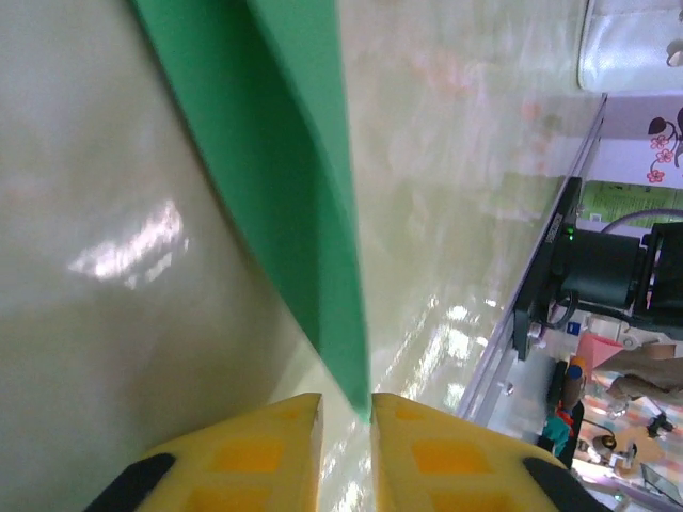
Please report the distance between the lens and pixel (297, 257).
0.078 metres
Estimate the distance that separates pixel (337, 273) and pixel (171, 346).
0.032 metres
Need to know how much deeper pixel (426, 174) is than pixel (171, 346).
0.067 metres
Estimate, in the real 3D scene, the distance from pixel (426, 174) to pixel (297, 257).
0.072 metres
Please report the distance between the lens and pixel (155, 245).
0.062 metres
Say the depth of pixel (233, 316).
0.077 metres
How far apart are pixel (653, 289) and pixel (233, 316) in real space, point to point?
0.346 metres
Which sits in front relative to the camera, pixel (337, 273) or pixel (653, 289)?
Pixel (337, 273)
